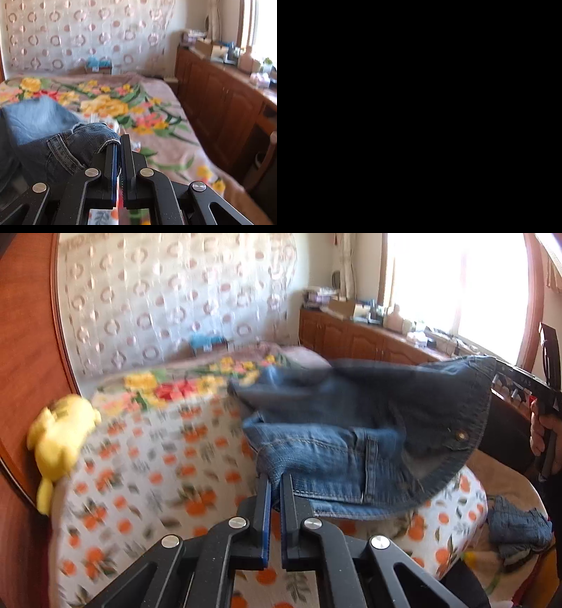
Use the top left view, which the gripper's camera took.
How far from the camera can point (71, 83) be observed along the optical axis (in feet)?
4.459

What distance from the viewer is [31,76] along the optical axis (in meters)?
1.372

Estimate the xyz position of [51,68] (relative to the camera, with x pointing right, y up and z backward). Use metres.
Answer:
(-1.178, 0.579, -2.059)

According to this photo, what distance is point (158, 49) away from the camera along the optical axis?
2.146m

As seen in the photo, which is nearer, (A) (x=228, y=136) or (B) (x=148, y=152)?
(B) (x=148, y=152)

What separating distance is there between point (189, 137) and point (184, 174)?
0.283m

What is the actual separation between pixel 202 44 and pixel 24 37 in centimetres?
220.8

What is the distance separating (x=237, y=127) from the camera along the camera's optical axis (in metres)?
1.115

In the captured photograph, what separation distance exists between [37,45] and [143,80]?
151.0 cm

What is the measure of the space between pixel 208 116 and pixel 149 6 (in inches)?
57.63

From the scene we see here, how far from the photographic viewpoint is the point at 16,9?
1.496 m

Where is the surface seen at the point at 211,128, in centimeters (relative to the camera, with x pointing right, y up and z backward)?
(66.8, -15.9, -146.1)

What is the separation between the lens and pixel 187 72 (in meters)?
1.878

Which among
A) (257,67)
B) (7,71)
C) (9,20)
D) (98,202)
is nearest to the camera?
(98,202)

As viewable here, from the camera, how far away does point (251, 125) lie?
98.6 centimetres

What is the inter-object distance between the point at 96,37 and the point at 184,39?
3.658 ft

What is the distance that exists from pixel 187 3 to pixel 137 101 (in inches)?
63.96

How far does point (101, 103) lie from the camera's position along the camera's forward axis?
1166mm

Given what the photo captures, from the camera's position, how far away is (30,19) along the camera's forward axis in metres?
1.633

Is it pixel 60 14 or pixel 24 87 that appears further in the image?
pixel 60 14

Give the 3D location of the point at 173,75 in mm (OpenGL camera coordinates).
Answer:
(503, 503, -2340)

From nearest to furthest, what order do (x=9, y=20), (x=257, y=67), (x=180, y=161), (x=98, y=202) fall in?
(x=98, y=202), (x=180, y=161), (x=257, y=67), (x=9, y=20)

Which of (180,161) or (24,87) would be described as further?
(24,87)
